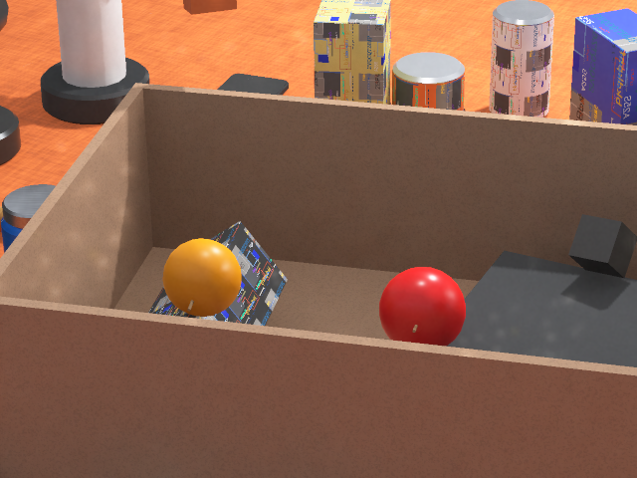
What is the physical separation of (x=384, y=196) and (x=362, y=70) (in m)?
0.186

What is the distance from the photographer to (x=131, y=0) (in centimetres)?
232.0

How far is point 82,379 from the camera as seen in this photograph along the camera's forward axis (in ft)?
4.423

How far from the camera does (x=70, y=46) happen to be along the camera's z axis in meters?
1.982

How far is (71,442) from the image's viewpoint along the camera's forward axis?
1.379 meters

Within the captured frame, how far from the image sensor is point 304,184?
66.01 inches

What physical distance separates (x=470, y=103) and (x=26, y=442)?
2.682ft

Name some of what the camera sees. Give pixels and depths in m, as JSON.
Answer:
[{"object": "cube", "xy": [603, 246], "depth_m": 1.527}]

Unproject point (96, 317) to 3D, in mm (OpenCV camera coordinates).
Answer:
(-162, 57, 1318)

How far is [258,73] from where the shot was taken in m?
2.114

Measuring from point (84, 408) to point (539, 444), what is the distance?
34.2 cm

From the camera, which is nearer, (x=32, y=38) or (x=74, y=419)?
(x=74, y=419)

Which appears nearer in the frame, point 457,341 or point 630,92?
point 457,341

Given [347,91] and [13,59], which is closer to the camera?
[347,91]

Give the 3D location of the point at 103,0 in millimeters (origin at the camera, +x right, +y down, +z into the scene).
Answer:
(-232, -257, 1955)

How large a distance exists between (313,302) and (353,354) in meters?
0.373

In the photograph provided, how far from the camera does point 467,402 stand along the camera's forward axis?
1280mm

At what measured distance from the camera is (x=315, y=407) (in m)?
1.312
